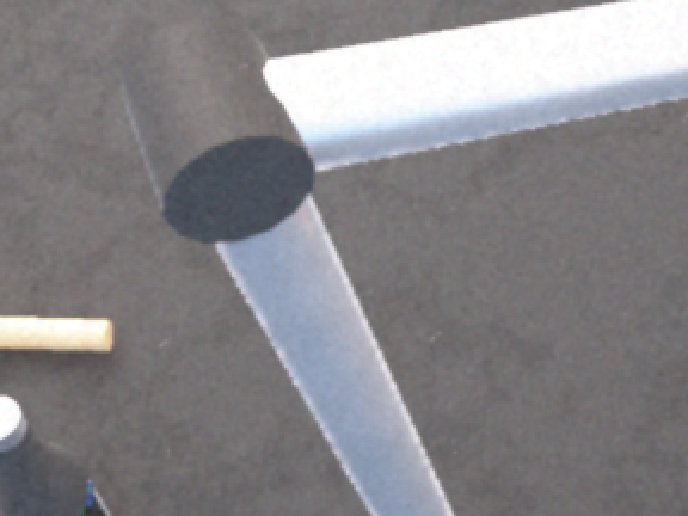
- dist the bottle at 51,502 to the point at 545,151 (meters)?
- Around 0.557 meters
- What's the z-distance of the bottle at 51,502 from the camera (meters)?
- Around 0.946 meters
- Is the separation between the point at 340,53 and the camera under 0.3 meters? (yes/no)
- No
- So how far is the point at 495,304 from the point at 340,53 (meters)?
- Around 0.684 meters
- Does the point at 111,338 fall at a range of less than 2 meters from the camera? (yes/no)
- Yes
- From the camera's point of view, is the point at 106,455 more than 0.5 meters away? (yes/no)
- Yes
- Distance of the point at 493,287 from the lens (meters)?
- Around 1.181 meters
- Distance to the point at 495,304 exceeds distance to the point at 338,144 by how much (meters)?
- Around 0.671 meters
